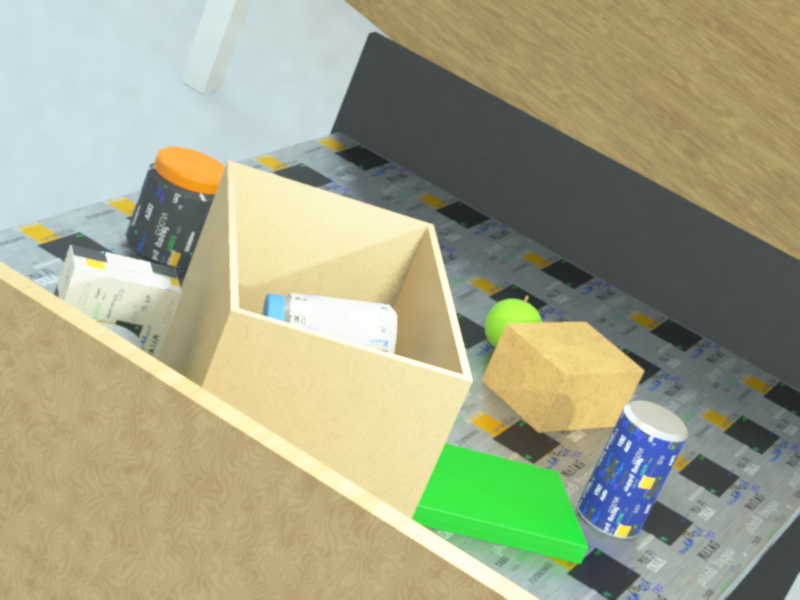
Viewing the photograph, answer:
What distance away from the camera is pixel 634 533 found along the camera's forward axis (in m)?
1.884

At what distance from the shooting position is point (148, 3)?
547.5 centimetres

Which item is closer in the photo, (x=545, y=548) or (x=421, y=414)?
(x=421, y=414)

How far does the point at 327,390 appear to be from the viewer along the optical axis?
60.30 inches

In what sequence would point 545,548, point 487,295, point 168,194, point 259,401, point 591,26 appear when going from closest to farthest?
point 259,401, point 545,548, point 168,194, point 487,295, point 591,26

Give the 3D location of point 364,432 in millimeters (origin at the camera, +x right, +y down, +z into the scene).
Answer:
(-28, 105, 1552)

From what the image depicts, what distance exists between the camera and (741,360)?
7.917ft

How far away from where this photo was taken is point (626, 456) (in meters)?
1.846

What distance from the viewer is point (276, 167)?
2408 mm

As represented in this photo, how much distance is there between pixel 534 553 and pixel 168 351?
1.257 ft

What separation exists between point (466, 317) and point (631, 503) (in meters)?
0.423

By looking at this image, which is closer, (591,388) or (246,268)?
(246,268)

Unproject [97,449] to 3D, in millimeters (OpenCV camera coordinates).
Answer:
(-211, 104, 1364)

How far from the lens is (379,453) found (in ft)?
5.123

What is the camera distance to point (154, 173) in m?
2.018

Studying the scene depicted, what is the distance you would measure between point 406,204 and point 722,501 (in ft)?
2.061

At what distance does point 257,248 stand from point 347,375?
30.2 centimetres
